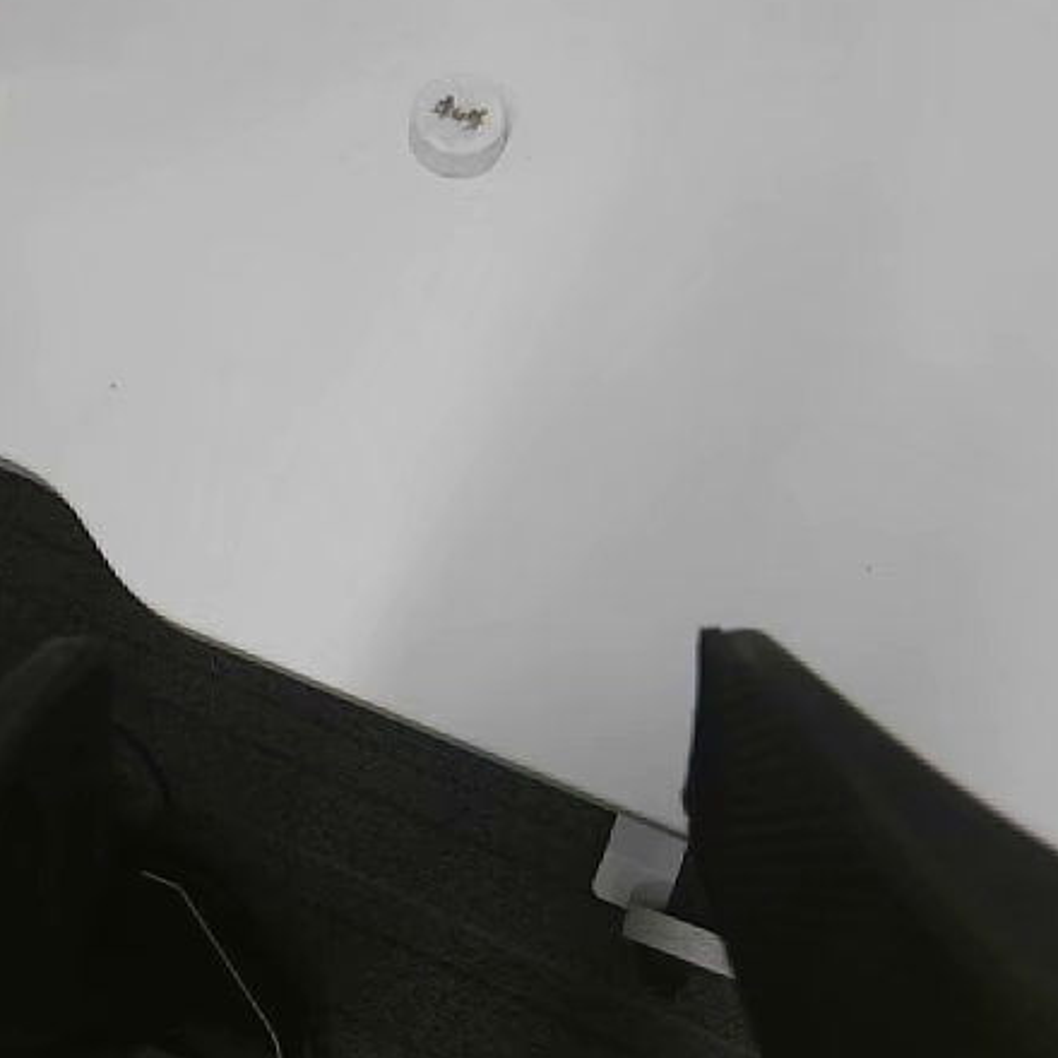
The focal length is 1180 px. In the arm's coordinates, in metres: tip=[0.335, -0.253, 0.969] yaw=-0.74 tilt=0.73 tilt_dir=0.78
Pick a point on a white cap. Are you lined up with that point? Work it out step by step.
White cap: pixel (460, 111)
Going straight down, the gripper lands at: (349, 831)
Gap right in the image ≈ 0.027 m
Gap up in the image ≈ 0.196 m
Image right, in the arm's axes = (cos(yaw), sin(yaw)) = (cos(-0.74), sin(-0.74)) = (0.738, -0.674)
Image up, in the arm's axes = (-sin(yaw), cos(yaw)) = (0.674, 0.738)
Move = gap right * image right + gap up * image up = 0.027 * (0.738, -0.674) + 0.196 * (0.674, 0.738) = (0.152, 0.126) m
Goal = tip + move = (0.335, -0.253) + (0.152, 0.126) = (0.487, -0.127) m
Length of the move = sqrt(0.152^2 + 0.126^2) = 0.197 m
Lined up (within 0.02 m)? 0.197 >= 0.02, so no
